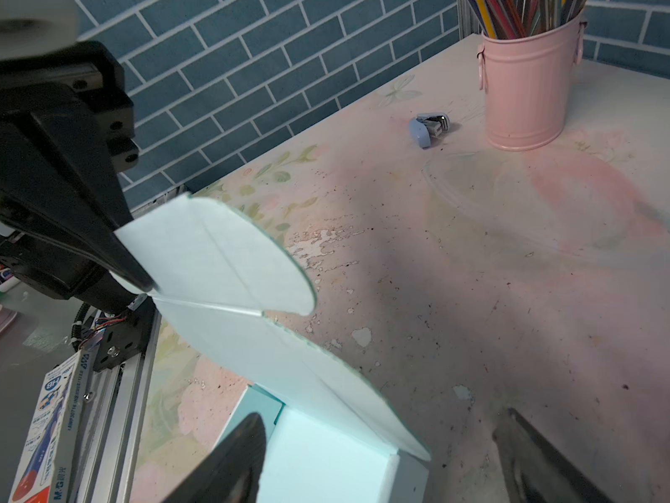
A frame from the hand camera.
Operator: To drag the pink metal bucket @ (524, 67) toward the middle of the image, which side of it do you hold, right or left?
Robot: left
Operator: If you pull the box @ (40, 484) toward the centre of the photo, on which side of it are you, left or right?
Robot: right
